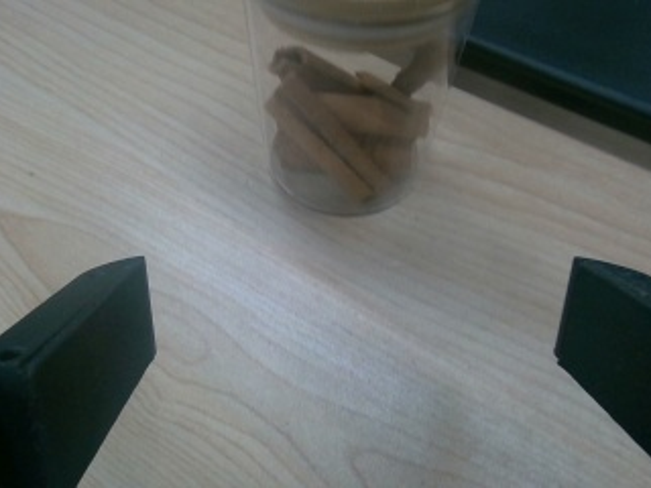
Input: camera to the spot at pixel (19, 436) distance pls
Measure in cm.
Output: 5.3 centimetres from the camera.
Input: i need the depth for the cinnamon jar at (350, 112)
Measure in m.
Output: About 0.122 metres.
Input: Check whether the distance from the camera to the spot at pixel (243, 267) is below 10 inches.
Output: yep
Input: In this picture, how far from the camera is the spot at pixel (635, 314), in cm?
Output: 6.9 centimetres from the camera.
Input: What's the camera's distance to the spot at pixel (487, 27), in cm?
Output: The spot at pixel (487, 27) sits about 20.9 centimetres away.
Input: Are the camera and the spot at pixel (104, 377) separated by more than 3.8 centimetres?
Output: yep
